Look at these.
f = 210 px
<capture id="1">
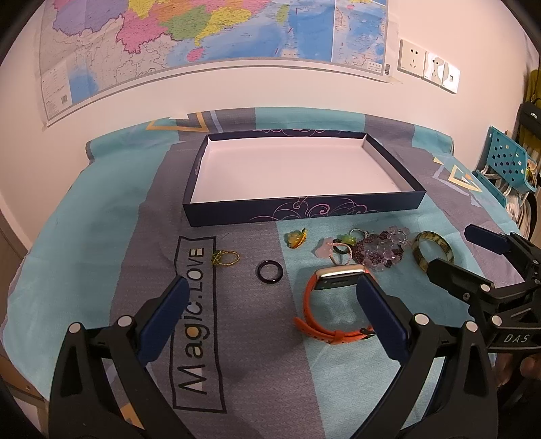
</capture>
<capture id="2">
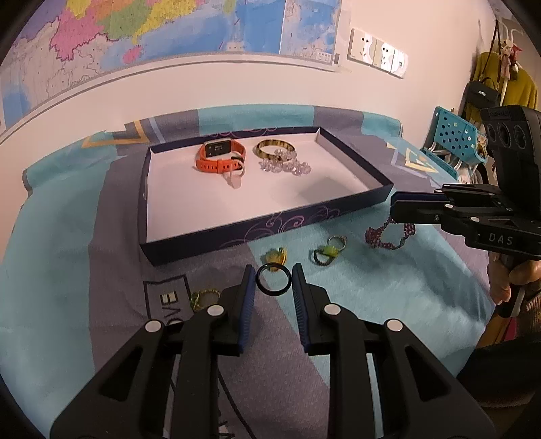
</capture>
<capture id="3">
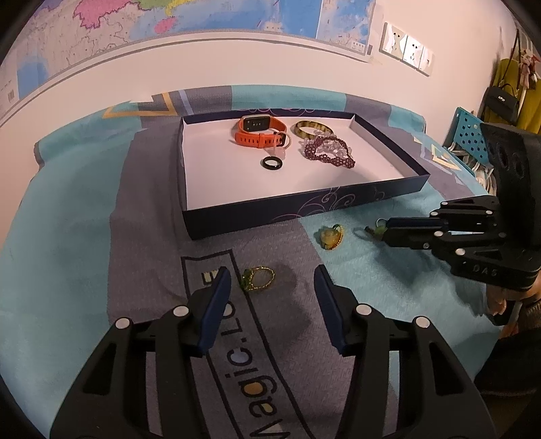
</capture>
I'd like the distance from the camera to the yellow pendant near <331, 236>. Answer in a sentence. The camera is 0.158 metres from the yellow pendant near <331, 236>.
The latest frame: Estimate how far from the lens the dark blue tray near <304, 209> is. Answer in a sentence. It's roughly 0.170 metres from the lens.
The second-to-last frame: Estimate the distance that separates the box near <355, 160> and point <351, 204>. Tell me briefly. About 0.112 metres apart.
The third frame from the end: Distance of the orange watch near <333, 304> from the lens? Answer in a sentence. It's about 0.153 metres away.
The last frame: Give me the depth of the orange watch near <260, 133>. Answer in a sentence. It's 0.232 metres away.
